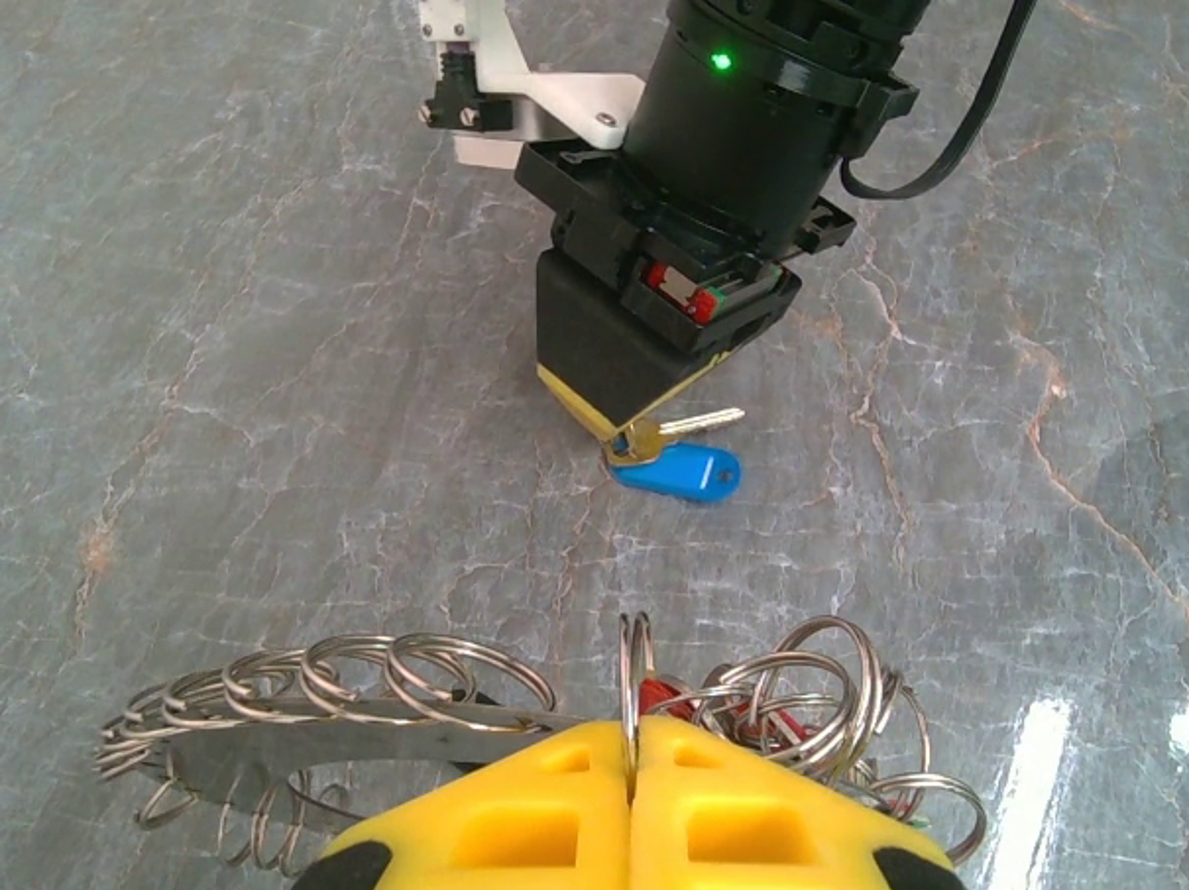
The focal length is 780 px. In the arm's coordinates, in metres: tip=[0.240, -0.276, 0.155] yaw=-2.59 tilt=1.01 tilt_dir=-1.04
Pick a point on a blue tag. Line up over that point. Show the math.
Blue tag: pixel (696, 472)
Going straight down, the gripper lands at: (615, 870)
Gap right in the image: about 0.027 m
Gap up in the image: about 0.123 m
Image right, in the arm's axes = (cos(yaw), sin(yaw)) = (cos(-2.59), sin(-2.59)) = (-0.852, -0.524)
Image up, in the arm's axes = (-sin(yaw), cos(yaw)) = (0.524, -0.852)
Move = gap right * image right + gap up * image up = 0.027 * (-0.852, -0.524) + 0.123 * (0.524, -0.852) = (0.041, -0.119) m
Target = tip + move = (0.240, -0.276) + (0.041, -0.119) = (0.281, -0.395) m
Length of the move = sqrt(0.041^2 + (-0.119)^2) = 0.126 m
Lined up before moving (within 0.02 m)? 0.126 >= 0.02, so no
